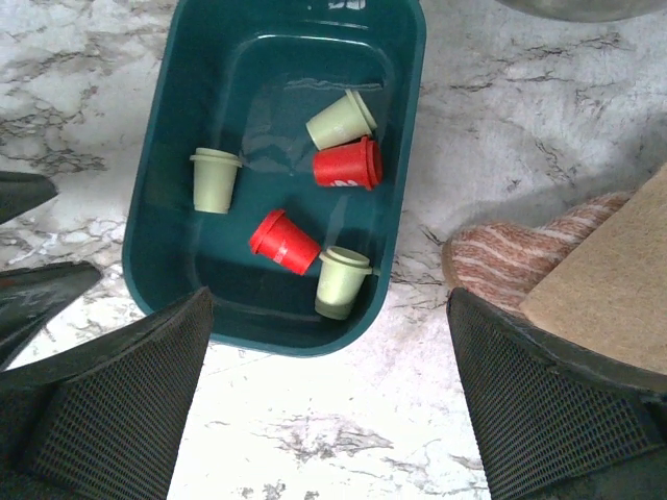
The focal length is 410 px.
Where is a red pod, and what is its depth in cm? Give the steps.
Location: (278, 240)
Edge pixels: (259, 225), (311, 263)
Size in the image = sqrt((311 - 259)^2 + (263 - 225)^2) = 64 px
Physical size ≈ 4.3 cm
Distance from the camera = focal length * physical size / size in the image = 410 * 4.3 / 64 = 27.5 cm
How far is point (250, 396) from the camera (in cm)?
29.9
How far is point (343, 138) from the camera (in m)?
0.28
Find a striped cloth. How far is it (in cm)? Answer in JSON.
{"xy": [498, 260], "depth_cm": 26.3}
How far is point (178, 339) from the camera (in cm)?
11.6
